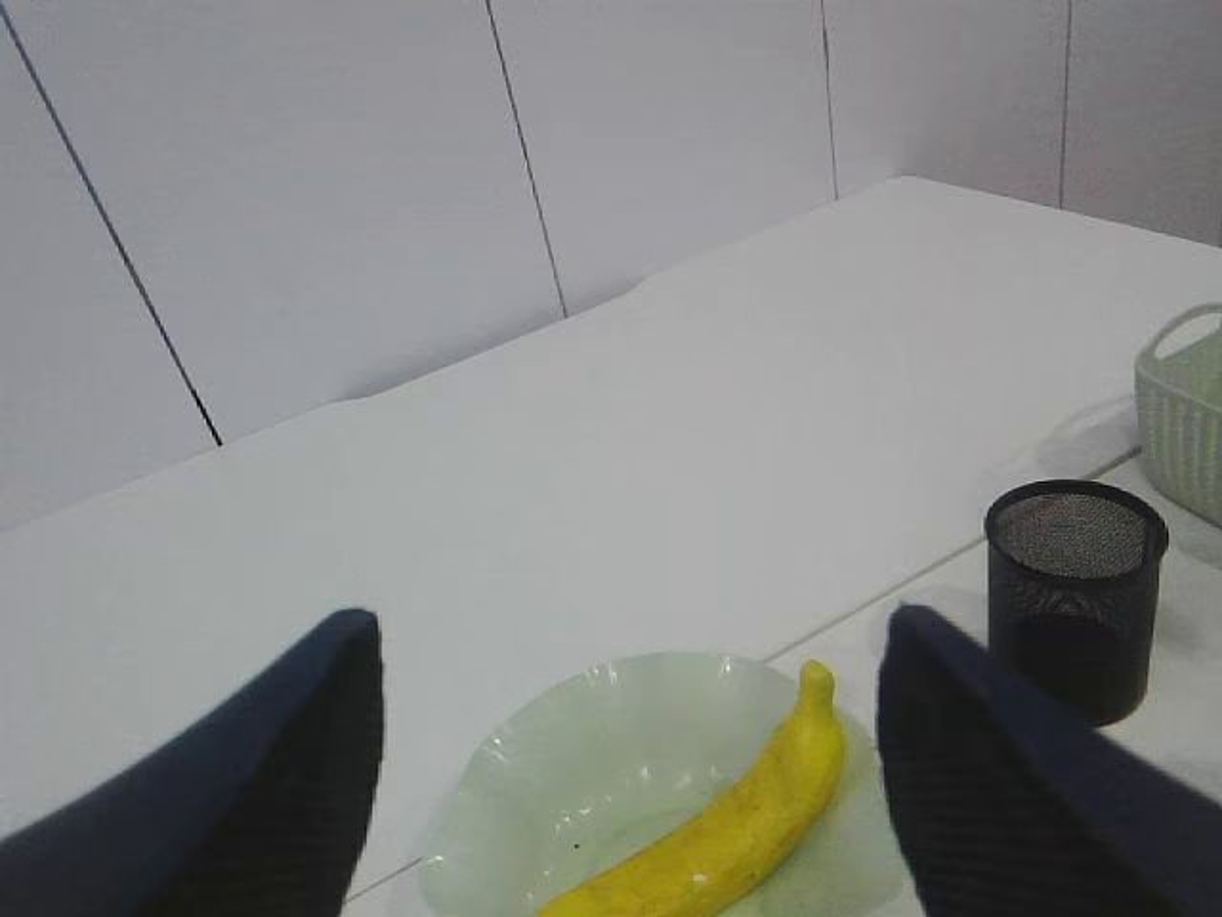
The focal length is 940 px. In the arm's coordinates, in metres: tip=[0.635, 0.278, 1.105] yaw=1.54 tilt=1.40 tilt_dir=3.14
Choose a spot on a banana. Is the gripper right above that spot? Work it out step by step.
Banana: pixel (726, 831)
Spot straight below the gripper: below the image
Offset right in the image ~ -0.007 m
Offset up in the image ~ 0.198 m
Image right, in the arm's axes = (cos(yaw), sin(yaw)) = (cos(1.54), sin(1.54)) = (0.031, 1.000)
Image up, in the arm's axes = (-sin(yaw), cos(yaw)) = (-1.000, 0.031)
Move = offset right * image right + offset up * image up = -0.007 * (0.031, 1.000) + 0.198 * (-1.000, 0.031) = (-0.198, -0.001) m
Target = tip + move = (0.635, 0.278) + (-0.198, -0.001) = (0.437, 0.277) m
Distance to move = sqrt((-0.198)**2 + (-0.001)**2) = 0.198 m
Lined up (within 0.02 m)? 0.198 >= 0.02, so no
